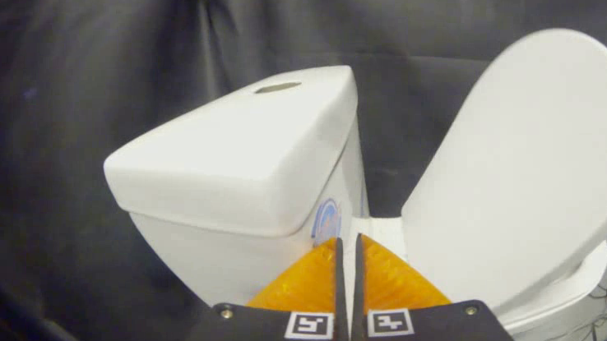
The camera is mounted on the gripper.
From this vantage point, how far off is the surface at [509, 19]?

I'd estimate 41.3 cm.

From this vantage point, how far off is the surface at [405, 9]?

I'd estimate 48.8 cm.

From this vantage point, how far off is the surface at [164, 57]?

I'd estimate 52.0 cm.

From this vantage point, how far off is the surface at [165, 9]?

I'd estimate 45.8 cm.

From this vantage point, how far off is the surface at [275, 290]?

I'd estimate 10.1 cm.

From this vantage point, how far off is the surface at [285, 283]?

I'd estimate 10.5 cm.

